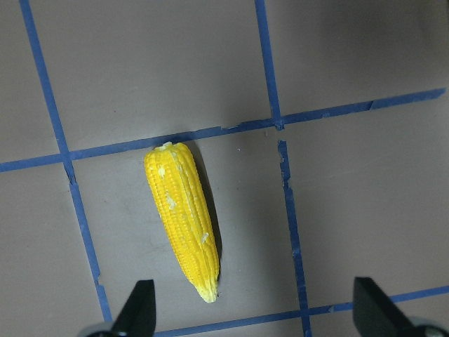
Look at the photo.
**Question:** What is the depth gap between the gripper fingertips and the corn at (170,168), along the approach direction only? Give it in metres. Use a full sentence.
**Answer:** Measured along the approach axis, the fingertips are short of the corn at (170,168) by 0.164 metres.

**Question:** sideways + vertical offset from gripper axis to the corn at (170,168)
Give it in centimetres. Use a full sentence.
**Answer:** In the gripper's own frame, pointing the fingers straight at the corn at (170,168) calls for a shift of 6.8 centimetres to the left and 4.0 centimetres up.

